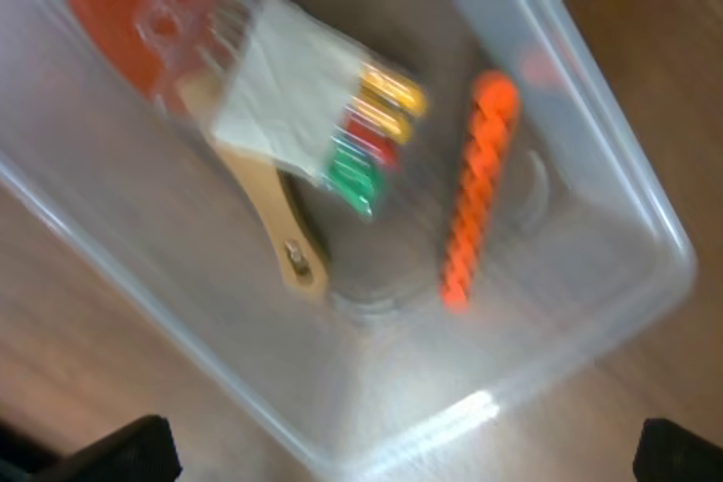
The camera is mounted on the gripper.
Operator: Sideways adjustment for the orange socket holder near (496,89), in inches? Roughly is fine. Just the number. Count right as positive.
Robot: 2
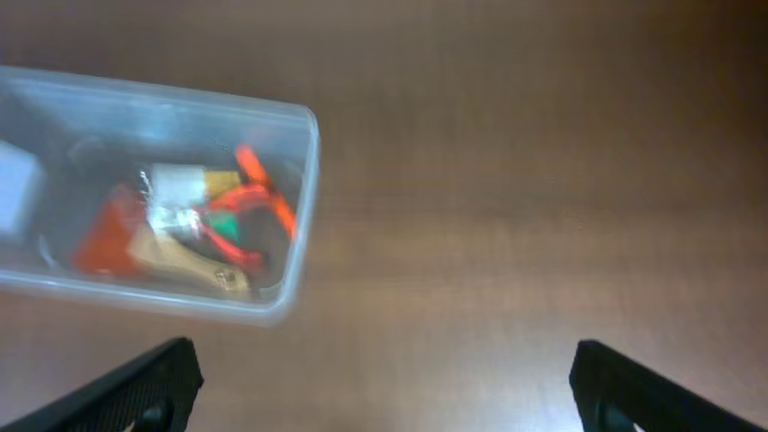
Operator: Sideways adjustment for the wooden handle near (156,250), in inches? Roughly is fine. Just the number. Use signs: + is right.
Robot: -9
